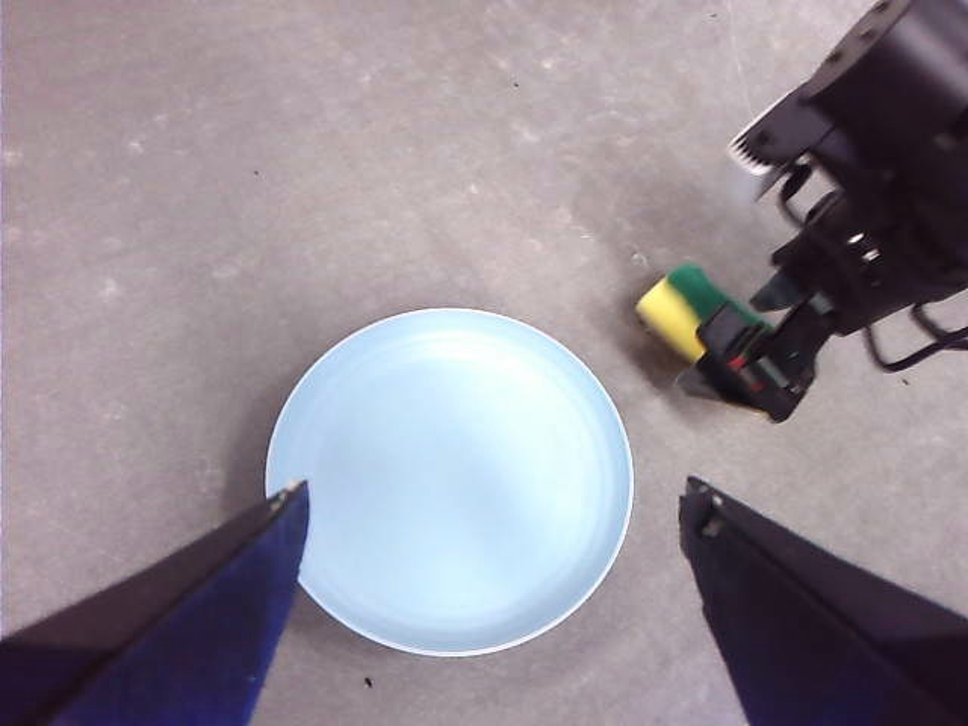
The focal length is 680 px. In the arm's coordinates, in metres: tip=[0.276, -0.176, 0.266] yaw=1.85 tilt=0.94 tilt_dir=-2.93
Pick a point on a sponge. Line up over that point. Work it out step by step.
Sponge: pixel (673, 309)
Going straight down, the gripper lands at: (451, 693)
Gap right in the image ≈ 0.130 m
Gap up in the image ≈ 0.213 m
Image right, in the arm's axes = (cos(yaw), sin(yaw)) = (cos(1.85), sin(1.85)) = (-0.276, 0.961)
Image up, in the arm's axes = (-sin(yaw), cos(yaw)) = (-0.961, -0.276)
Move = gap right × image right + gap up × image up = 0.130 × (-0.276, 0.961) + 0.213 × (-0.961, -0.276) = (-0.241, 0.066) m
Goal = tip + move = (0.276, -0.176) + (-0.241, 0.066) = (0.035, -0.110) m
Distance to move = √((-0.241)² + 0.066²) = 0.250 m
Already lined up (within 0.02 m)? 0.250 ≥ 0.02, so no
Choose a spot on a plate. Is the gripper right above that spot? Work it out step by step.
Plate: pixel (459, 446)
Going straight down, the gripper lands at: (451, 693)
Gap right in the image ≈ -0.001 m
Gap up in the image ≈ 0.128 m
Image right, in the arm's axes = (cos(yaw), sin(yaw)) = (cos(1.85), sin(1.85)) = (-0.276, 0.961)
Image up, in the arm's axes = (-sin(yaw), cos(yaw)) = (-0.961, -0.276)
Move = gap right × image right + gap up × image up = -0.001 × (-0.276, 0.961) + 0.128 × (-0.961, -0.276) = (-0.123, -0.036) m
Goal = tip + move = (0.276, -0.176) + (-0.123, -0.036) = (0.153, -0.212) m
Distance to move = √((-0.123)² + (-0.036)²) = 0.128 m
Lined up (within 0.02 m)? 0.128 ≥ 0.02, so no
